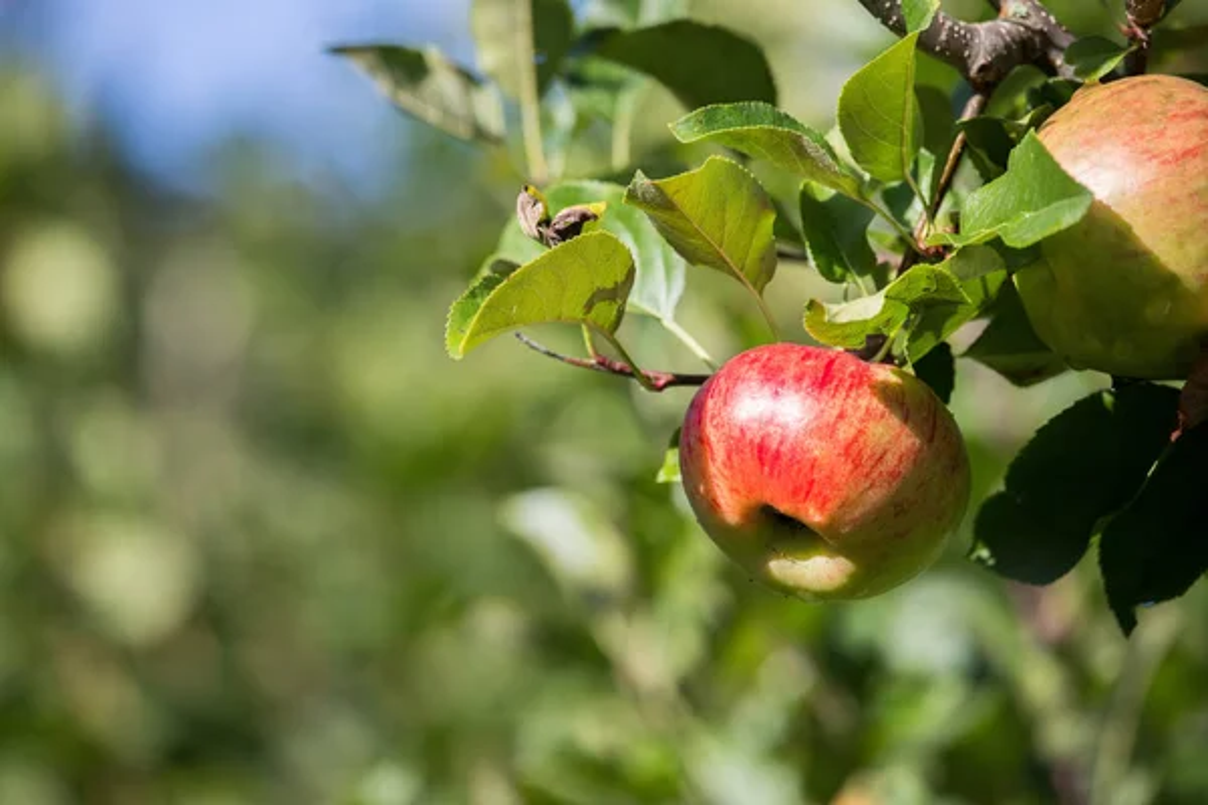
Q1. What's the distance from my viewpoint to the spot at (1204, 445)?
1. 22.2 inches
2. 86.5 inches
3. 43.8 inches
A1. 1.

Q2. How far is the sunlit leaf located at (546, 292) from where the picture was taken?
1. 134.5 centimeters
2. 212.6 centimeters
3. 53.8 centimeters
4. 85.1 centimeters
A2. 3.

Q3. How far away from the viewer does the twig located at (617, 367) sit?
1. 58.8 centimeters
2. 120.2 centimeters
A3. 1.

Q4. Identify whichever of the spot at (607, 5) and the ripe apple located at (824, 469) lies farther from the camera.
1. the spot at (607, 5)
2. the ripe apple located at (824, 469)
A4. 1.

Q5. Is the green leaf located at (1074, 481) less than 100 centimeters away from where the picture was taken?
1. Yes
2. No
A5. 1.

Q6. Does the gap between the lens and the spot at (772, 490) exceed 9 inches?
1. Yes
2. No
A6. 1.

